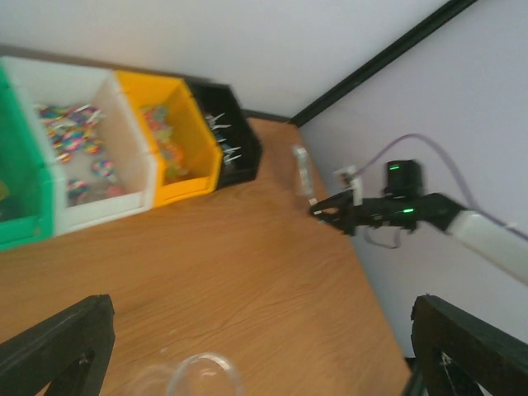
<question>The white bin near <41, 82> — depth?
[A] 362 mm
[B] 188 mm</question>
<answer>[A] 362 mm</answer>
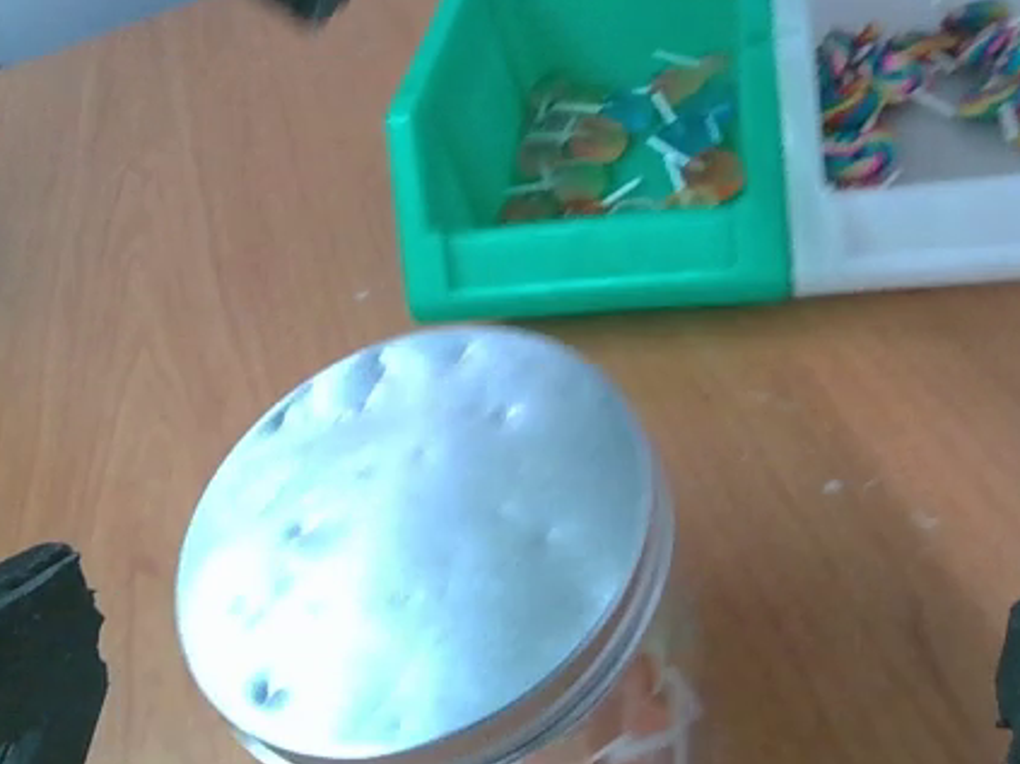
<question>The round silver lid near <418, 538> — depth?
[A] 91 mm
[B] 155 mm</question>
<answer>[B] 155 mm</answer>
